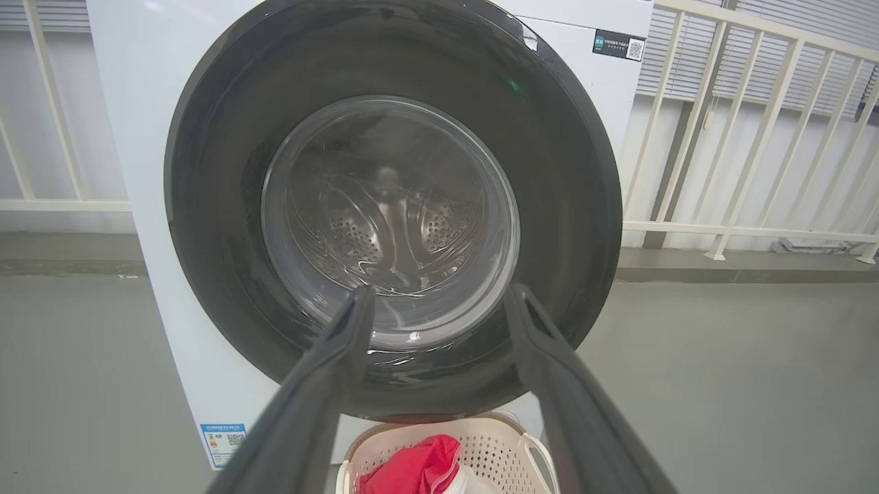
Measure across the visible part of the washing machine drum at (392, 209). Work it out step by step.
Physical size ≈ 46.0 cm
Edges: (167, 209), (620, 209)
Size in the image = 620 - 167 = 453 px
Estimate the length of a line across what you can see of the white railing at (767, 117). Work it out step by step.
Physical size ≈ 88.5 cm
Edges: (749, 235), (782, 25)
Size in the image = √((782 - 749)² + (235 - 25)²) = 213 px
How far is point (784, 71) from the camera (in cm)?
121.0
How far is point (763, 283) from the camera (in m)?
1.44
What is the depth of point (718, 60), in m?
1.24
